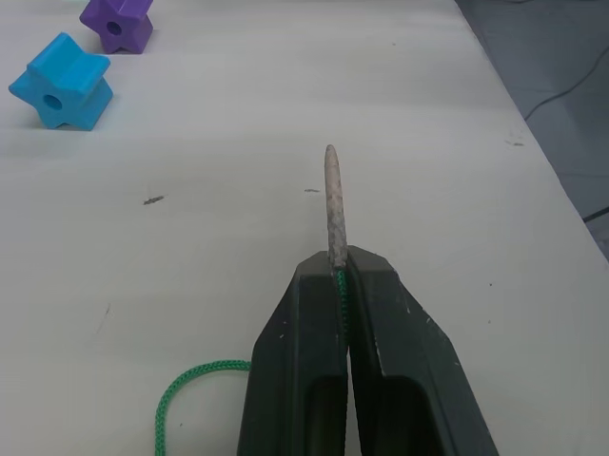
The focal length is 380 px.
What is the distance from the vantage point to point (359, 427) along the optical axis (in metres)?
0.07

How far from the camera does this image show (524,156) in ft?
0.55

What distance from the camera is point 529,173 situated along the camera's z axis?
161 millimetres

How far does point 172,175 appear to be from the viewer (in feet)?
0.53

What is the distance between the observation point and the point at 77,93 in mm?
162

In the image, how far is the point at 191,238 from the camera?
140 millimetres

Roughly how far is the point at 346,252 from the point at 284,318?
0.03m

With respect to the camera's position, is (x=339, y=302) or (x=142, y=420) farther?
(x=142, y=420)

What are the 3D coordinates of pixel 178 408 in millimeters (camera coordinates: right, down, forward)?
(-35, 50, 103)

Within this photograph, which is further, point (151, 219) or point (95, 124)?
point (95, 124)

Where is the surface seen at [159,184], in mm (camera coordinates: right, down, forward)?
(-61, -18, 158)

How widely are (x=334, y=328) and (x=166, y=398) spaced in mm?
66

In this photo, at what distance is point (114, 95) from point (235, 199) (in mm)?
105

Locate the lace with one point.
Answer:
(335, 203)

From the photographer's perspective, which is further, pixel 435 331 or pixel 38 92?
pixel 38 92

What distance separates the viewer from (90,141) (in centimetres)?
17.7

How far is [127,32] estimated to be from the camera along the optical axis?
0.702ft

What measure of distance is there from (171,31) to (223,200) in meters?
0.15
